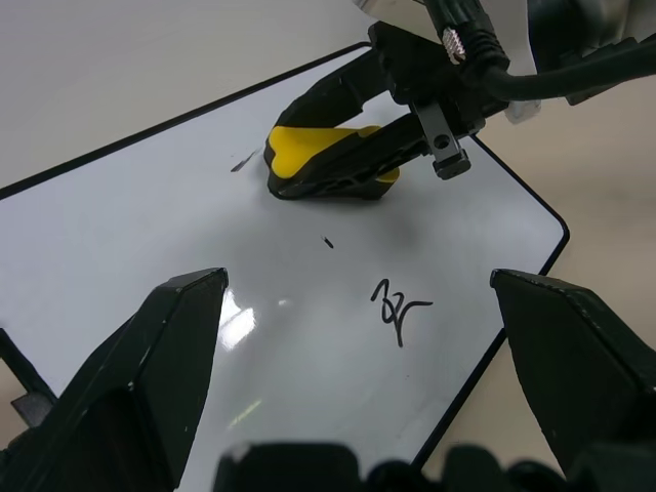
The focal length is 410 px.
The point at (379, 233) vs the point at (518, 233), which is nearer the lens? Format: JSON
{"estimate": "point at (379, 233)"}

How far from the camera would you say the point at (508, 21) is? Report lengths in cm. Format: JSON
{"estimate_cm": 11.8}

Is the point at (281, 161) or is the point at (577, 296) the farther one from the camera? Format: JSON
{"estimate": "point at (281, 161)"}

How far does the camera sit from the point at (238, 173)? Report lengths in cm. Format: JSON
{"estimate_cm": 20.1}

